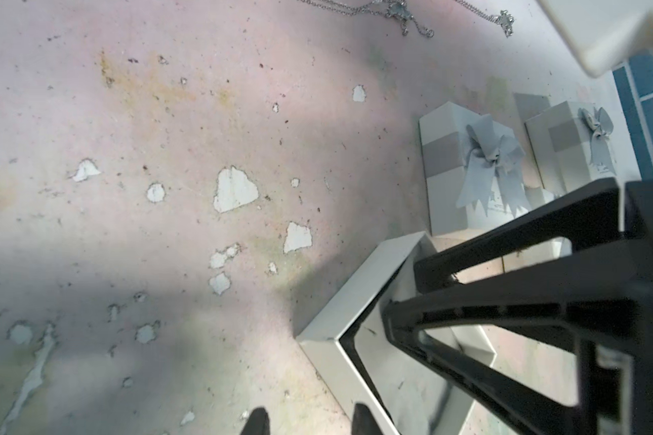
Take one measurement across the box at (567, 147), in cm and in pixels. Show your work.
Physical size ~ 6.4 cm
Endpoints: (535, 157), (609, 134)
Apparent size = sqrt((609 - 535)**2 + (157 - 134)**2) = 77 px
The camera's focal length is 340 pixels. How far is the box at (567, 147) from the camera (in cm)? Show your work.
Distance = focal length * physical size / apparent size = 340 * 6.4 / 77 = 28.3 cm
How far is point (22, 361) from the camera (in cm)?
9.8
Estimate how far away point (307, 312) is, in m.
0.150
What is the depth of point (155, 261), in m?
0.121
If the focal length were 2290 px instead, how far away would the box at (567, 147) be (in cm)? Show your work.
Distance = focal length * physical size / apparent size = 2290 * 6.4 / 77 = 190.3 cm
